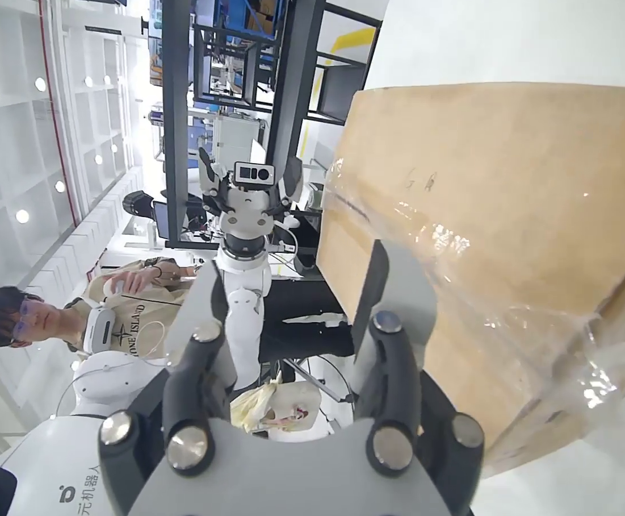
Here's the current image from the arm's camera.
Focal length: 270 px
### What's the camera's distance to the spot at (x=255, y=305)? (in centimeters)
That's 48.7 centimeters.

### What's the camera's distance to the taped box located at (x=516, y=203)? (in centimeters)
That's 15.6 centimeters.

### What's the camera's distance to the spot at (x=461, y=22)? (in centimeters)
That's 36.9 centimeters.

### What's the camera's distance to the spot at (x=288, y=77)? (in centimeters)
That's 90.6 centimeters.

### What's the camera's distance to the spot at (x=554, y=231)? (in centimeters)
That's 13.7 centimeters.

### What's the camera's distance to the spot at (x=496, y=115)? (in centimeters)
That's 16.3 centimeters.

